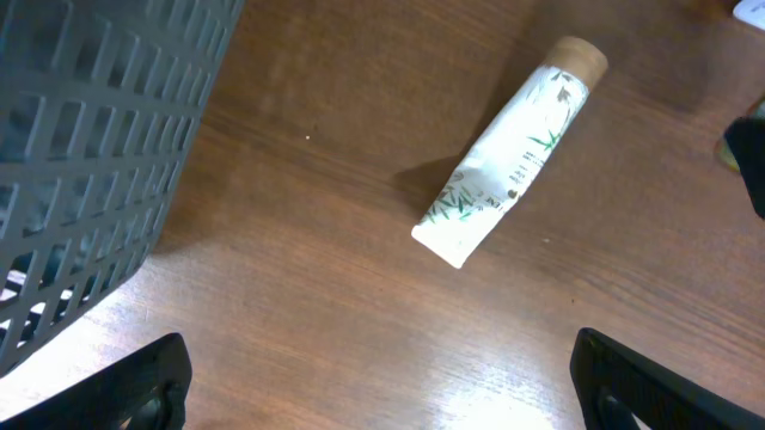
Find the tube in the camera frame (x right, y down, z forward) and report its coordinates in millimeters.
(97, -36, 335)
